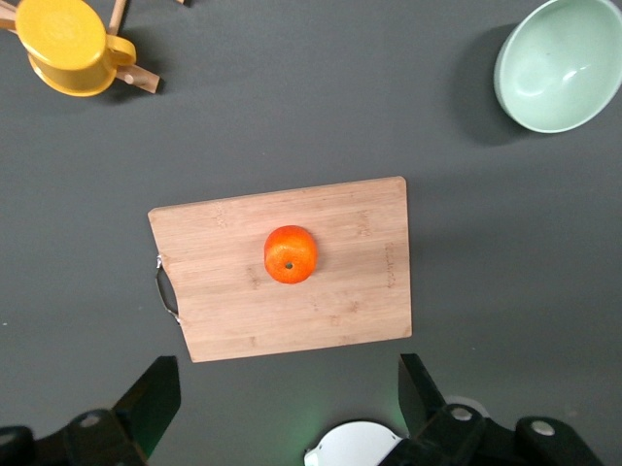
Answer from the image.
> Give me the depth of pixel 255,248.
49.8 cm
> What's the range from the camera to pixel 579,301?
55.7 cm
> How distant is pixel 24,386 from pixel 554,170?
83.0 cm
